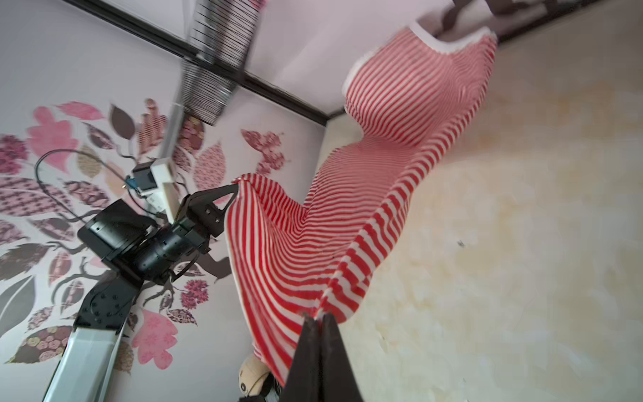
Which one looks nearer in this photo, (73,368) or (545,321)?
(545,321)

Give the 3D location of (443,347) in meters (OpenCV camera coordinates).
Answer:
(0.167, 0.188, 0.336)

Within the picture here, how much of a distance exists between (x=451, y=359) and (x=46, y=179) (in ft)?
2.933

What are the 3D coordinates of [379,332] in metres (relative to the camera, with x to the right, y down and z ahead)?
(0.104, 0.218, 0.435)

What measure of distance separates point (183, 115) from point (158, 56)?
0.162m

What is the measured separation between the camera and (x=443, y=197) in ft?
1.269

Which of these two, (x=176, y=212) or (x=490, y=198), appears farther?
(x=176, y=212)

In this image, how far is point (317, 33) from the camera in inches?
20.38

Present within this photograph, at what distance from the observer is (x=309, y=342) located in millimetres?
79

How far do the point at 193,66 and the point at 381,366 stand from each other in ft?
2.665

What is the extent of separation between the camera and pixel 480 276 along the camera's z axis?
0.315 m

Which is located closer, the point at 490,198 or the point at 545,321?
the point at 545,321

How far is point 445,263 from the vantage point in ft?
1.181

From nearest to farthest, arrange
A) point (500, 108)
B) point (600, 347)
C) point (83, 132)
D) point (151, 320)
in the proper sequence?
point (600, 347) < point (500, 108) < point (83, 132) < point (151, 320)

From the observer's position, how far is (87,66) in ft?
1.918

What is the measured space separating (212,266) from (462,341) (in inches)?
26.82

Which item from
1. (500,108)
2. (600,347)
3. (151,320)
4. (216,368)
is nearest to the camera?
(600,347)

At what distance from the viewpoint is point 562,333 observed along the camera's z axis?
24.2cm

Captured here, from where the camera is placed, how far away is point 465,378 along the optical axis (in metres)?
0.305

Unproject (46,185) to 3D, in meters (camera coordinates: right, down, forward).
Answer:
(-0.654, -0.035, 0.568)

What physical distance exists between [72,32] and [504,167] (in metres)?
0.949

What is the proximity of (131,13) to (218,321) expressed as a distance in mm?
845

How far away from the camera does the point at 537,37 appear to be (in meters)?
0.317
